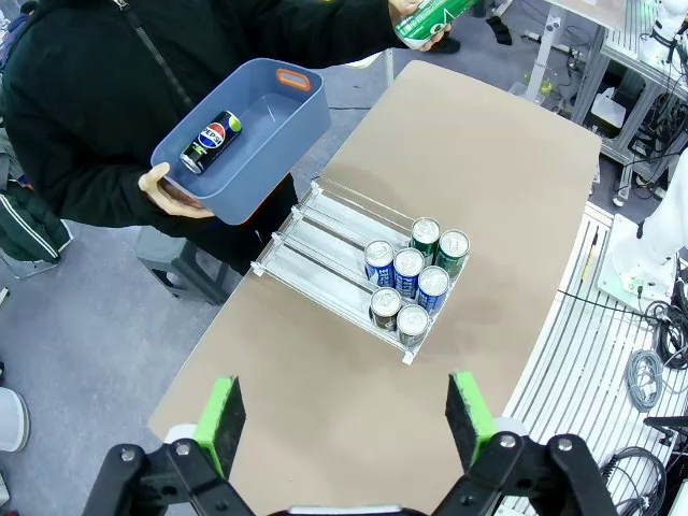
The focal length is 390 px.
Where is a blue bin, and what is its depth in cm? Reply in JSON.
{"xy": [277, 101], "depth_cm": 69.3}
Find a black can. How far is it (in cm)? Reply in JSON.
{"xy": [223, 129], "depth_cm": 62.6}
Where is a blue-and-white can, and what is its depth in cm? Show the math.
Pixel: (433, 280)
Edges: (418, 289), (447, 289)
Size in pixels = 447 - 418 = 29 px
True size: about 4.8 cm
Distance = focal length * true size / size in pixels = 390 * 4.8 / 29 = 64.6 cm
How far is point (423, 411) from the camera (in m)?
0.670
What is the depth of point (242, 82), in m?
0.653
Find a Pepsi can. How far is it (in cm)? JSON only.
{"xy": [410, 260], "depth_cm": 63.4}
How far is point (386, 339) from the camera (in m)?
0.726
